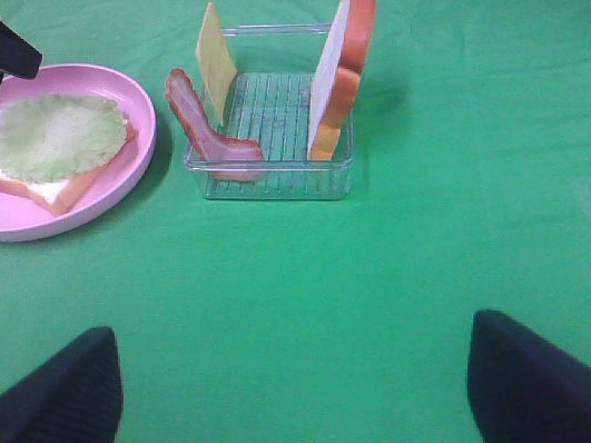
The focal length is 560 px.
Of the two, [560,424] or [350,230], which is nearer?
[560,424]

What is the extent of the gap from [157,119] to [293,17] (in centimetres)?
21.1

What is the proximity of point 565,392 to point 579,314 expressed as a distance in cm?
33.6

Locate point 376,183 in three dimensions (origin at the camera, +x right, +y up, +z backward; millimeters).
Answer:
(68, 32, -468)

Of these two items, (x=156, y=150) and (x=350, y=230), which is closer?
(x=350, y=230)

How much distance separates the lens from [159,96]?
55.4 centimetres

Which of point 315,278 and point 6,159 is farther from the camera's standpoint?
point 6,159

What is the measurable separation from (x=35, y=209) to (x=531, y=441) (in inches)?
17.60

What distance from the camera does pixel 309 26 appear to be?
21.34 inches

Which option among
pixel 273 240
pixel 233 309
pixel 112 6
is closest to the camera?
pixel 233 309

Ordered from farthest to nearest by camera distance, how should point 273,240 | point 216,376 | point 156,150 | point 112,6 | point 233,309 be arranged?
point 112,6
point 156,150
point 273,240
point 233,309
point 216,376

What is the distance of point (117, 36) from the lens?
0.623 metres

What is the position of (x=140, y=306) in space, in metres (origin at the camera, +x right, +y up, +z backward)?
(-0.113, -0.062, -0.405)

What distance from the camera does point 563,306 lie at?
38.8 centimetres

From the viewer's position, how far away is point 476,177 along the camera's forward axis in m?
0.466

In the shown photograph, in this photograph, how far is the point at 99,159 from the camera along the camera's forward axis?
46.7cm

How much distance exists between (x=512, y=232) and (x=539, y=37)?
10.47 inches

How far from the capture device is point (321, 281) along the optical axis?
411mm

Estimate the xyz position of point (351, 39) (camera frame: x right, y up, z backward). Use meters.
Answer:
(0.040, 0.131, -0.399)

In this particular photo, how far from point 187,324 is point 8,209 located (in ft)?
0.638

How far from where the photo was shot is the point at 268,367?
0.370 meters

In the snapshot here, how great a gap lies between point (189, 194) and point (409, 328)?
0.696 ft

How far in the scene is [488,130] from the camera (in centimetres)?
50.1
